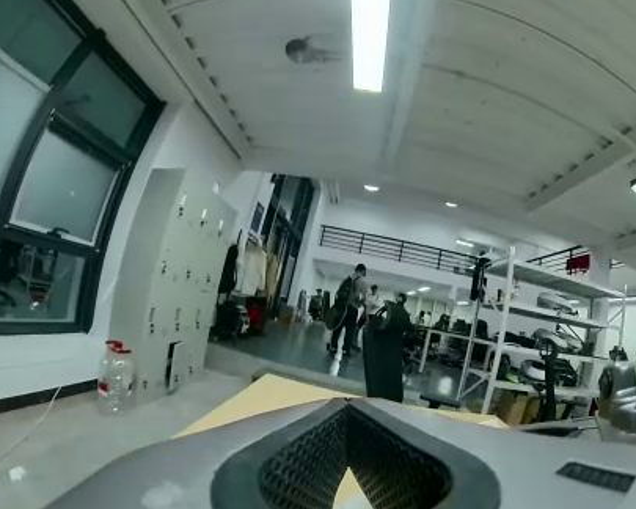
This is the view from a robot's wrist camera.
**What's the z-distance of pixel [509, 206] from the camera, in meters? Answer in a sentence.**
It's roughly 2.4 m from the lens.

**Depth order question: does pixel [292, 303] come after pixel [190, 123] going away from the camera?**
yes

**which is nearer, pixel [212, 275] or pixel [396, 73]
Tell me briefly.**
Looks like pixel [396, 73].

